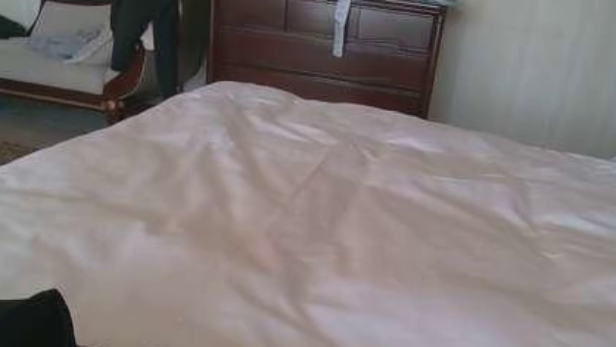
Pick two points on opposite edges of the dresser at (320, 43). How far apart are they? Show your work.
Real span ≈ 114.4 cm
Opposite edges: (211, 25), (435, 62)
Span in pixels = √((435 − 211)² + (62 − 25)²) = 227 px
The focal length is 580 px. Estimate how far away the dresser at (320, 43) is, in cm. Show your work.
Depth = focal length × real span ÷ span in pixels = 580 × 114.4 ÷ 227 = 292.3 cm
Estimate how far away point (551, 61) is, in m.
3.159
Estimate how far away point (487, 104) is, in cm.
329.9
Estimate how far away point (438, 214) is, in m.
0.857
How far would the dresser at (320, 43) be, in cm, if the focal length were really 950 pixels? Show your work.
Depth = focal length × real span ÷ span in pixels = 950 × 114.4 ÷ 227 = 478.8 cm
